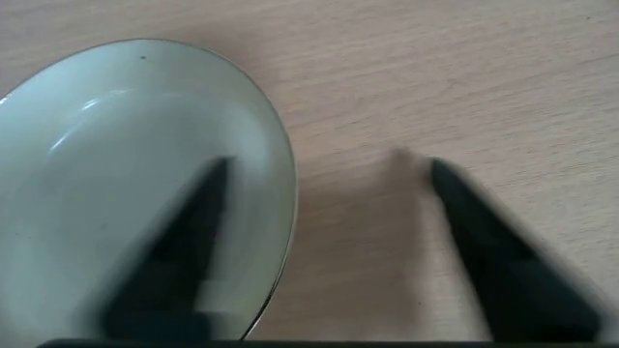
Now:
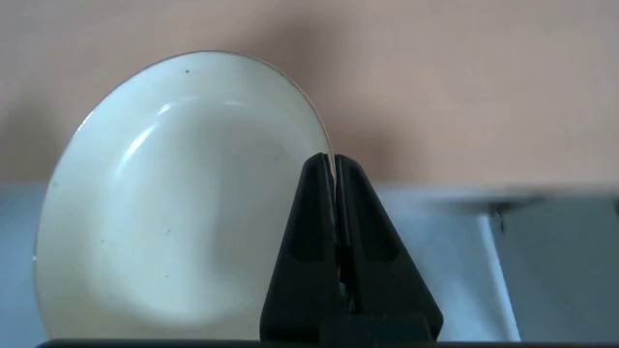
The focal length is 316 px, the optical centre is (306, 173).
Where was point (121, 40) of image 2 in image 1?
out of view
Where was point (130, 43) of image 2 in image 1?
out of view
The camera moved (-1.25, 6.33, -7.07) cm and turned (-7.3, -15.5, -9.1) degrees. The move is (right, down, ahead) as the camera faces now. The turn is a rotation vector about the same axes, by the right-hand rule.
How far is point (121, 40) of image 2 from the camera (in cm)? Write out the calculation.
In image 1: out of view, so can't triangulate
Depth by eye ~ 29.4 cm
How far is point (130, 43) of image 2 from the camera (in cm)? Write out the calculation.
In image 1: out of view, so can't triangulate
Depth by eye ~ 28.9 cm
